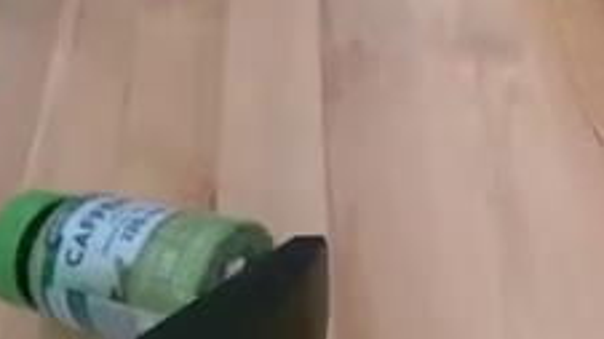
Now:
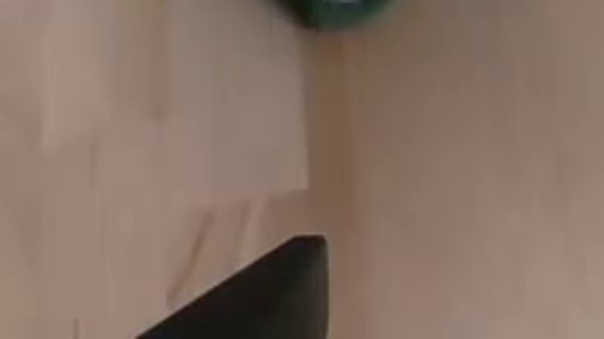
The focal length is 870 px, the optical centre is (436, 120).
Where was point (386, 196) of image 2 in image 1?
out of view
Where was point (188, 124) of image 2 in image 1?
out of view
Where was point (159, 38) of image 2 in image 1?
out of view
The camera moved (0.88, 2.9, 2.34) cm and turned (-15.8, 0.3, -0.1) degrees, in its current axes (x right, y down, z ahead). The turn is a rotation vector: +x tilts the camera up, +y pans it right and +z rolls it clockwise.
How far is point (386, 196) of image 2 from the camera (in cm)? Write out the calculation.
Match in image 1: out of view, so can't triangulate
Depth ~ 25.2 cm
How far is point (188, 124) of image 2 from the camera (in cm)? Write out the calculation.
Match in image 1: out of view, so can't triangulate
Depth ~ 27.7 cm
